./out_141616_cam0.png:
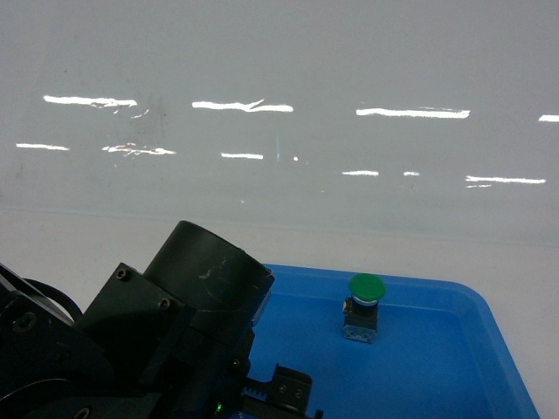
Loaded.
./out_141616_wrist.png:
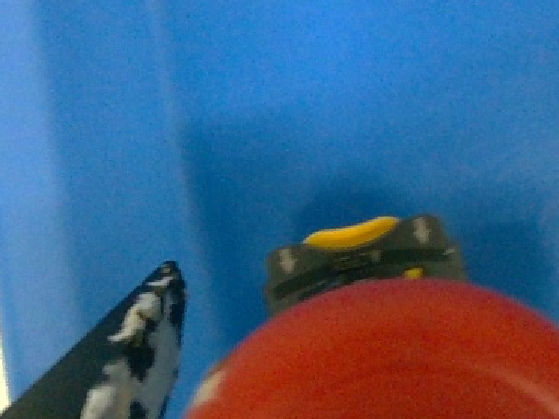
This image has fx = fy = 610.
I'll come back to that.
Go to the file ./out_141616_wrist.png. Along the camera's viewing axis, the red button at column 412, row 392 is 58 mm out.
